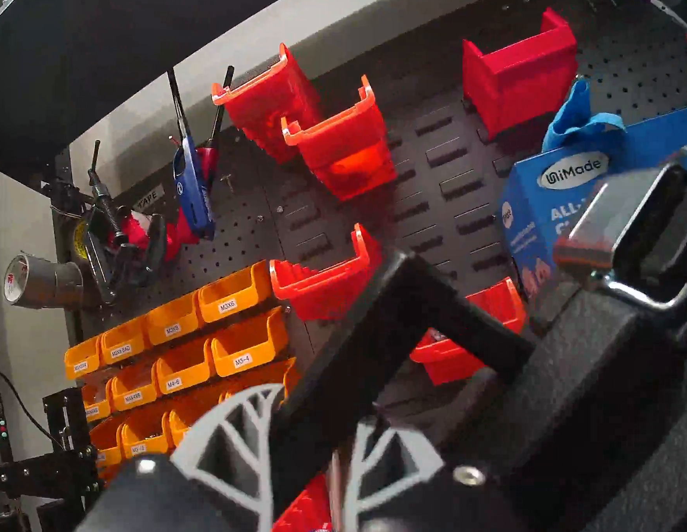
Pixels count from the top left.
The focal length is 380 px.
Determine whether the surface at 113,457 or the surface at 383,431 is closer to the camera. Tell me briefly.

Going with the surface at 383,431.

What distance separates the surface at 407,128 from the surface at 113,457? Answer in a sentence.

It comes to 66 cm.

Ranking the surface at 491,490 and the surface at 407,128 by distance from the camera, which comes out farther? Answer in a sentence.

The surface at 407,128, it's more distant.

Depth estimate for the surface at 188,361, please. Answer in a sentence.

The surface at 188,361 sits about 55 cm away.

What's the z-distance of the surface at 281,220 from the camera? Tell me briefly.

Close to 58 cm.

What's the distance to the surface at 449,152 from the camera position? Tell me briefly.

52 cm from the camera.

